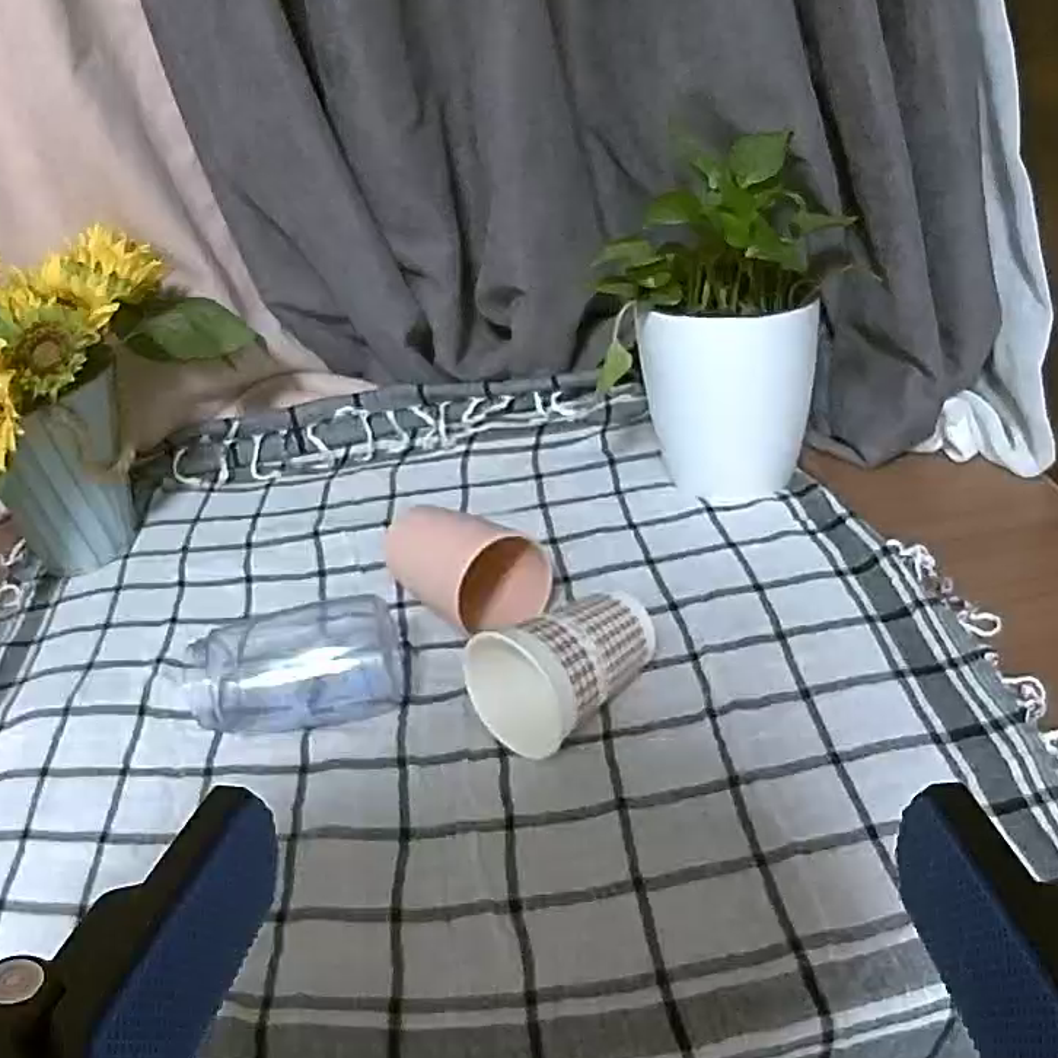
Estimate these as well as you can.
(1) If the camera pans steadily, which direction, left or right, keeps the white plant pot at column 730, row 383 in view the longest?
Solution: right
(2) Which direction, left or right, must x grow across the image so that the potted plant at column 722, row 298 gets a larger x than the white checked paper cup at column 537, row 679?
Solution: right
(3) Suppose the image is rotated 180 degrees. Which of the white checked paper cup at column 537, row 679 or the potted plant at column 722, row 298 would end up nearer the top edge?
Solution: the white checked paper cup
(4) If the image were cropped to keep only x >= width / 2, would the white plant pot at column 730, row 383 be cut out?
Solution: no
